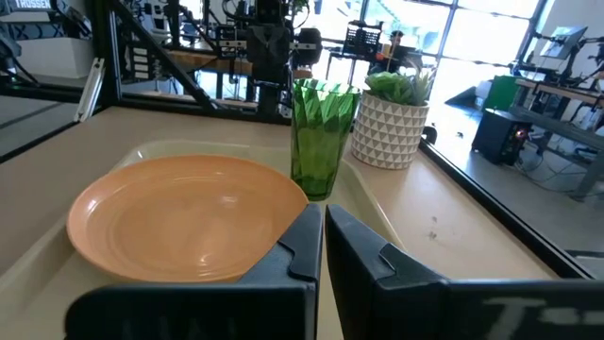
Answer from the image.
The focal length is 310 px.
Estimate depth: the plate located at (184, 216). 37.0 cm
I'd like to know the distance between the spot at (406, 297) and the spot at (332, 115). 35.9 cm
Find the depth of the spot at (296, 179). 45.3 cm
